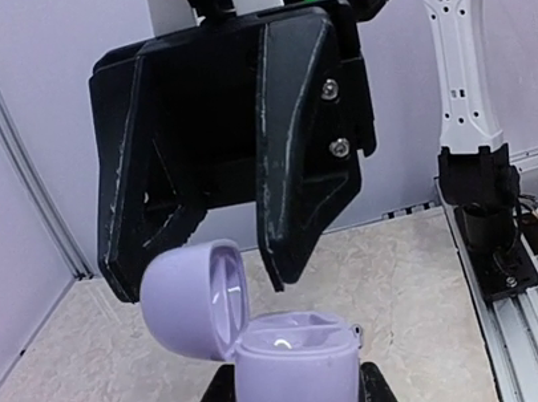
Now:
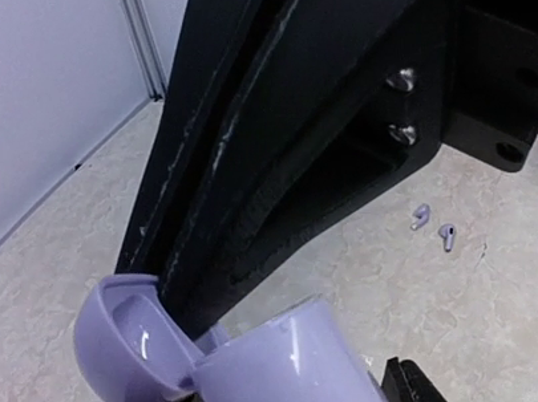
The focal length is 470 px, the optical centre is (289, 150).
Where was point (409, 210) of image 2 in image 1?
hidden
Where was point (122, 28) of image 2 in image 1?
[35, 218]
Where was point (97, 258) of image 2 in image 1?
out of view
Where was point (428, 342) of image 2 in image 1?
out of view
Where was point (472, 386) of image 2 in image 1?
out of view
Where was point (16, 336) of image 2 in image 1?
out of view
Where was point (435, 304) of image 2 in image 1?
hidden
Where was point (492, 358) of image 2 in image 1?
out of view
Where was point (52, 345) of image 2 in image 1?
out of view
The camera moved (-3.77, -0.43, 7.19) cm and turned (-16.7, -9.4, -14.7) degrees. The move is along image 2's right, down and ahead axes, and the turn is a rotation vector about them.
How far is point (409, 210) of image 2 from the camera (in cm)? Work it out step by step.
In image 1: hidden, so can't triangulate
Depth by eye ≈ 50.4 cm
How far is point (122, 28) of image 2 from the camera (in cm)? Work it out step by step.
In image 1: (35, 218)
Lens distortion: too large to triangulate
Depth by eye ≈ 82.8 cm
